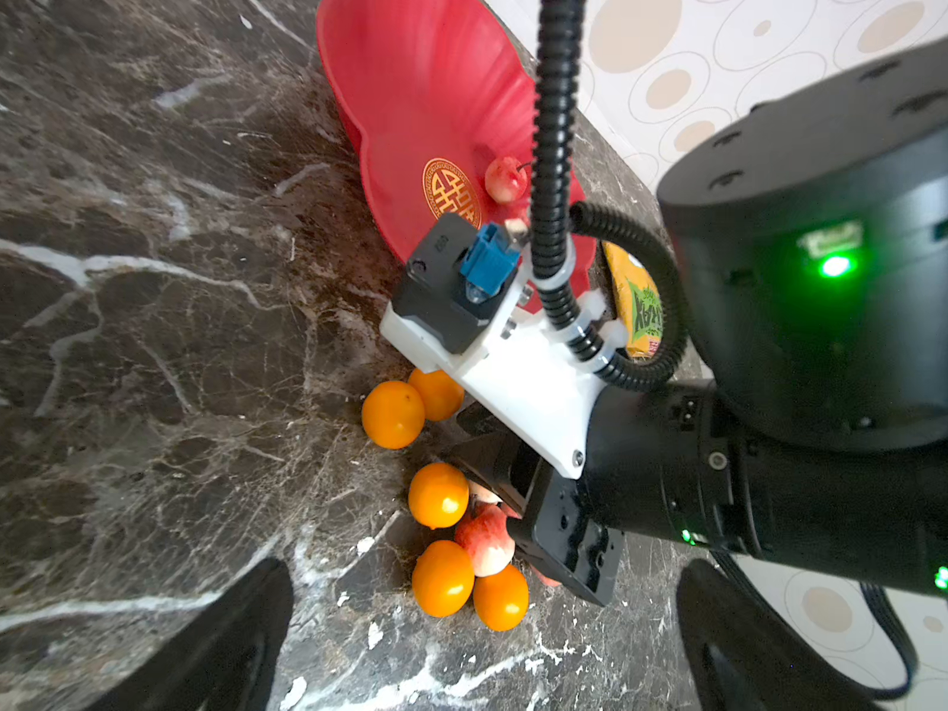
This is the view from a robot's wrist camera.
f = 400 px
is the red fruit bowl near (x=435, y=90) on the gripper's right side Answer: no
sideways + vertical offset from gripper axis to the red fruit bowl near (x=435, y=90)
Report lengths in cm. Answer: The gripper should go 3.6cm to the left and 12.0cm up.
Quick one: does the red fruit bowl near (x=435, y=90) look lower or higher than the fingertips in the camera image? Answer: In the camera image, the red fruit bowl near (x=435, y=90) appears higher than the fingertips.
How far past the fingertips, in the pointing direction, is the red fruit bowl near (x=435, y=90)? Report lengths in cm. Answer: Something like 29.8cm.
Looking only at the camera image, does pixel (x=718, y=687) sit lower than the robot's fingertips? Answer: Yes.
